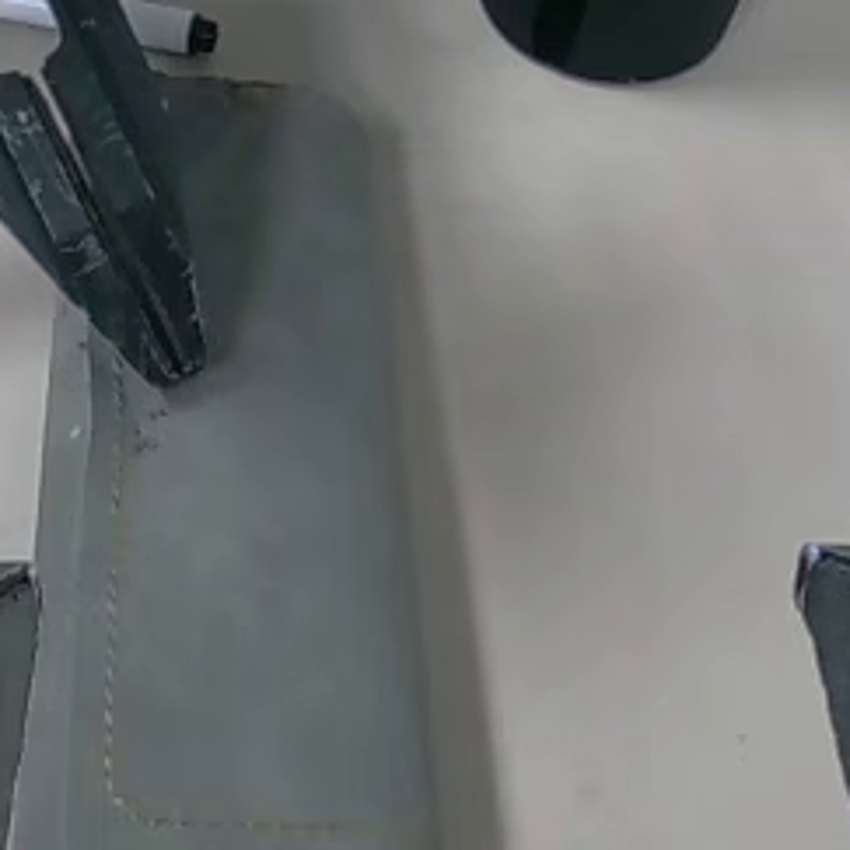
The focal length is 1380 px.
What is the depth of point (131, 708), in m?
0.183
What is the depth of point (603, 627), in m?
0.222
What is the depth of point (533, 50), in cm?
29.3
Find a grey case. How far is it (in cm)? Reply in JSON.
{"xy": [229, 683], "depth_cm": 18.5}
